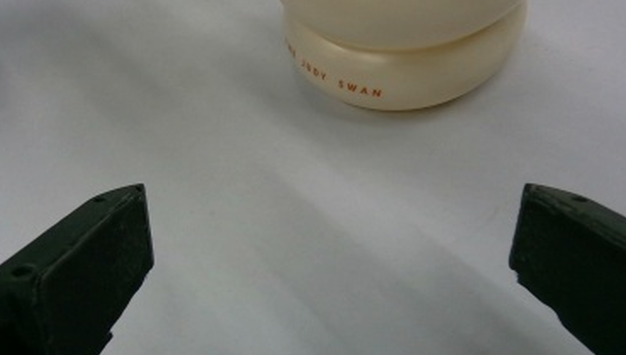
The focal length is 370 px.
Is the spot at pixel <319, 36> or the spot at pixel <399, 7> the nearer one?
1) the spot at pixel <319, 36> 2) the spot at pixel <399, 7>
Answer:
2)
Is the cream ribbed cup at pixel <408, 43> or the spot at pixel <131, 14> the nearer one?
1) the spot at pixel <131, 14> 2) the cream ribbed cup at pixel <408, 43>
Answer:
2)
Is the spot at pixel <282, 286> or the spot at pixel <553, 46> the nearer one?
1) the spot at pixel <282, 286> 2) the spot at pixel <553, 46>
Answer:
1)
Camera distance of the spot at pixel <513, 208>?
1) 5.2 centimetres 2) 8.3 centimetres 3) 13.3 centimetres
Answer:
3)
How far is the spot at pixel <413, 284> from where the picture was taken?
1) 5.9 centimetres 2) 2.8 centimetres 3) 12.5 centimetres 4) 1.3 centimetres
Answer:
3)
